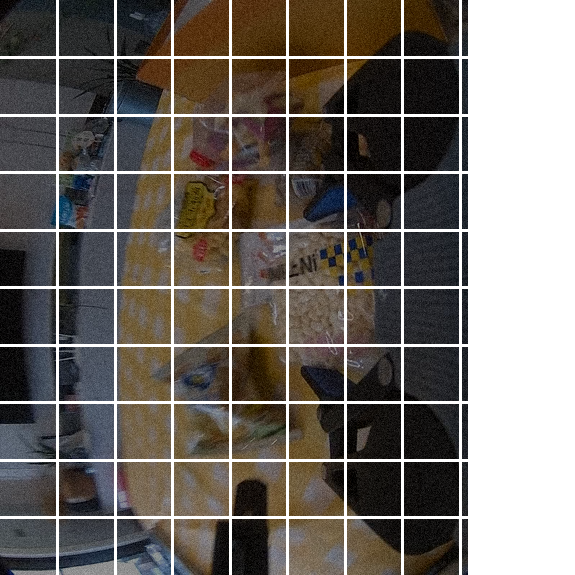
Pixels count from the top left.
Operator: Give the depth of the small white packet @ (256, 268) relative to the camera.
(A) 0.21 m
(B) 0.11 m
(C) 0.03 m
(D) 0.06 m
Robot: (A) 0.21 m
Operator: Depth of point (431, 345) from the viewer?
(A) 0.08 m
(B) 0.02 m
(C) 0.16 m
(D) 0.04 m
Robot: (D) 0.04 m
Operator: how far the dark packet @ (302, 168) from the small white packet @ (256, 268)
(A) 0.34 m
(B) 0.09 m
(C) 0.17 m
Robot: (B) 0.09 m
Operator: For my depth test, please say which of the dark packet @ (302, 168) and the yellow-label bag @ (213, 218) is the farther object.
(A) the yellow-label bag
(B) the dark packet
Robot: (A) the yellow-label bag
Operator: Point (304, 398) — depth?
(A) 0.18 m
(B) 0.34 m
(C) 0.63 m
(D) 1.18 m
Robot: (A) 0.18 m
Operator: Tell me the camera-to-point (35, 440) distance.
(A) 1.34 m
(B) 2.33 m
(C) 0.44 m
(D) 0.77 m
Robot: (A) 1.34 m
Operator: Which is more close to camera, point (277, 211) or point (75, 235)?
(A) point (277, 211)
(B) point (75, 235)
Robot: (A) point (277, 211)
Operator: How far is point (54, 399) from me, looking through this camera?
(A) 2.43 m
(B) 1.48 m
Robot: (B) 1.48 m
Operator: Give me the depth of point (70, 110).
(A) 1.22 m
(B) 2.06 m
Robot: (A) 1.22 m
